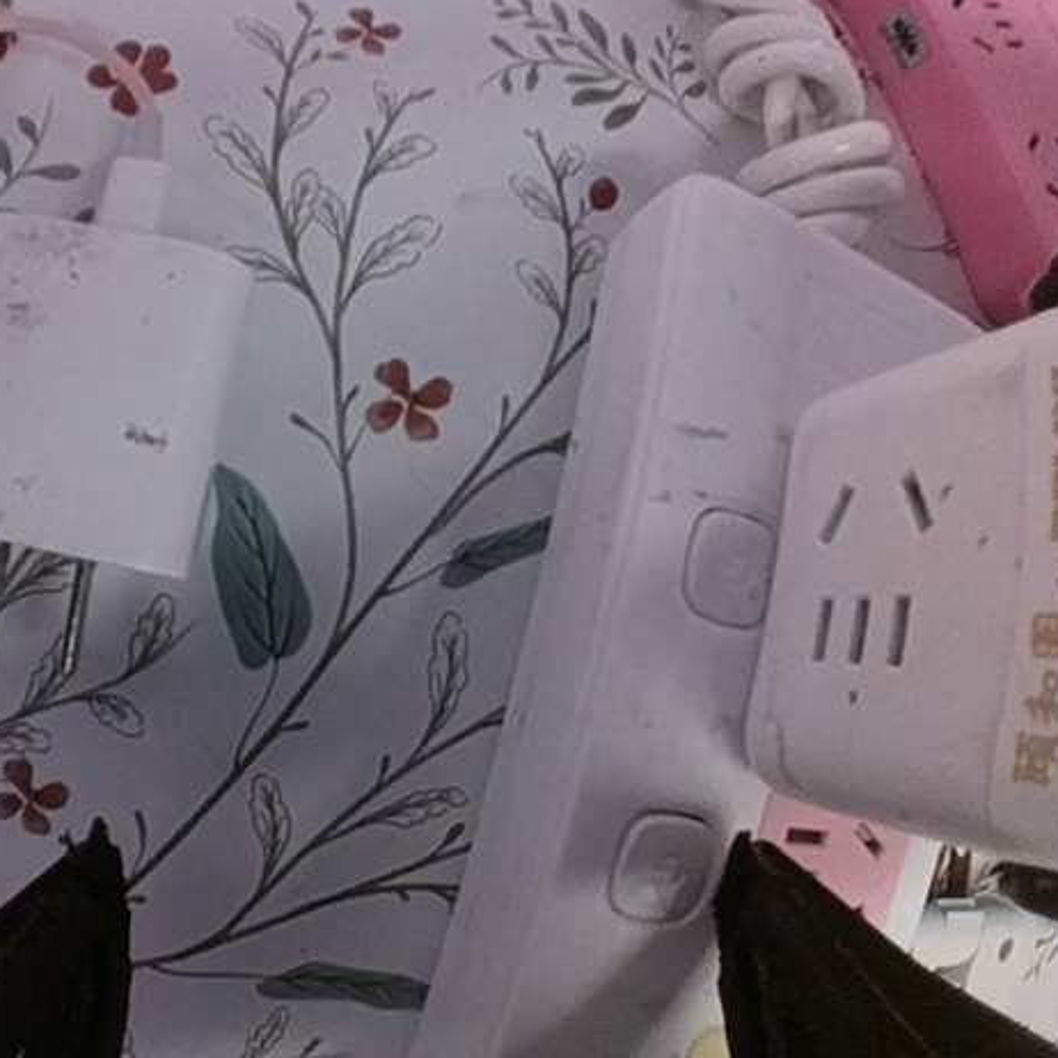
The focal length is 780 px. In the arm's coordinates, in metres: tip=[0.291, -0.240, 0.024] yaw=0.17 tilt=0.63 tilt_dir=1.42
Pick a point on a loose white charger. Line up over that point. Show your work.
Loose white charger: pixel (72, 395)
Going straight down, the gripper lands at: (393, 847)
Gap right in the image: about -0.045 m
Gap up in the image: about 0.063 m
Image right, in the arm's axes = (cos(yaw), sin(yaw)) = (cos(0.17), sin(0.17)) = (0.986, 0.169)
Image up, in the arm's axes = (-sin(yaw), cos(yaw)) = (-0.169, 0.986)
Move = gap right * image right + gap up * image up = -0.045 * (0.986, 0.169) + 0.063 * (-0.169, 0.986) = (-0.055, 0.055) m
Target = tip + move = (0.291, -0.240) + (-0.055, 0.055) = (0.236, -0.185) m
Distance to move = sqrt((-0.055)^2 + 0.055^2) = 0.078 m
Lined up before moving (within 0.02 m)? 0.078 >= 0.02, so no
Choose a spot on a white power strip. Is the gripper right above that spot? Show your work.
White power strip: pixel (649, 717)
Going straight down, the gripper lands at: (393, 847)
Gap right in the image: about 0.027 m
Gap up in the image: about 0.024 m
Image right, in the arm's axes = (cos(yaw), sin(yaw)) = (cos(0.17), sin(0.17)) = (0.986, 0.169)
Image up, in the arm's axes = (-sin(yaw), cos(yaw)) = (-0.169, 0.986)
Move = gap right * image right + gap up * image up = 0.027 * (0.986, 0.169) + 0.024 * (-0.169, 0.986) = (0.023, 0.028) m
Target = tip + move = (0.291, -0.240) + (0.023, 0.028) = (0.314, -0.212) m
Distance to move = sqrt(0.023^2 + 0.028^2) = 0.036 m
Lined up (within 0.02 m)? 0.036 >= 0.02, so no
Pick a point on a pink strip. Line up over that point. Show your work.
Pink strip: pixel (1004, 74)
Going straight down, the gripper lands at: (393, 847)
Gap right in the image: about 0.142 m
Gap up in the image: about 0.159 m
Image right, in the arm's axes = (cos(yaw), sin(yaw)) = (cos(0.17), sin(0.17)) = (0.986, 0.169)
Image up, in the arm's axes = (-sin(yaw), cos(yaw)) = (-0.169, 0.986)
Move = gap right * image right + gap up * image up = 0.142 * (0.986, 0.169) + 0.159 * (-0.169, 0.986) = (0.113, 0.181) m
Target = tip + move = (0.291, -0.240) + (0.113, 0.181) = (0.404, -0.059) m
Distance to move = sqrt(0.113^2 + 0.181^2) = 0.213 m
Lined up before moving (within 0.02 m)? 0.213 >= 0.02, so no
